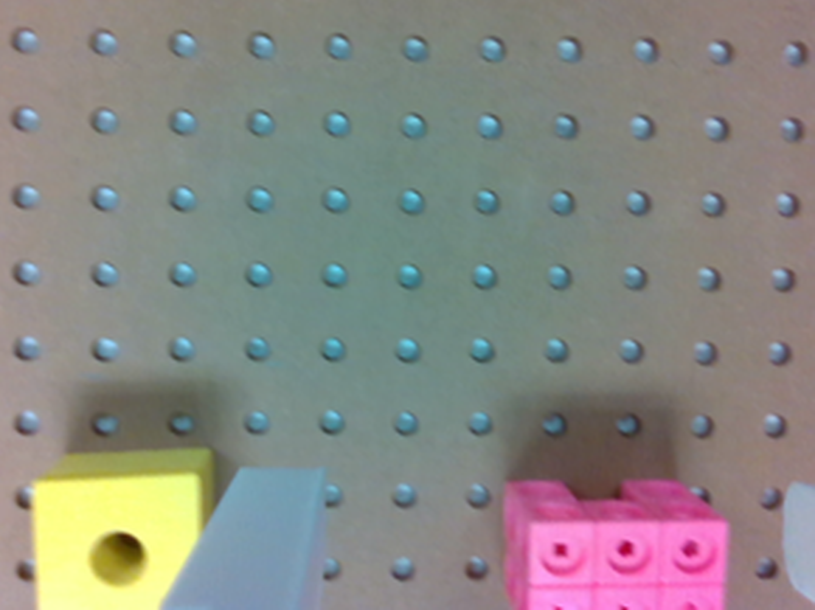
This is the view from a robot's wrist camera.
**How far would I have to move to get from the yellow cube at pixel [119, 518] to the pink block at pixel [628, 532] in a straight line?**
about 15.3 cm

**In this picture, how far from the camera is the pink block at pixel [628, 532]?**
about 25.9 cm

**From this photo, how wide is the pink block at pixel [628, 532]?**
about 1.9 cm

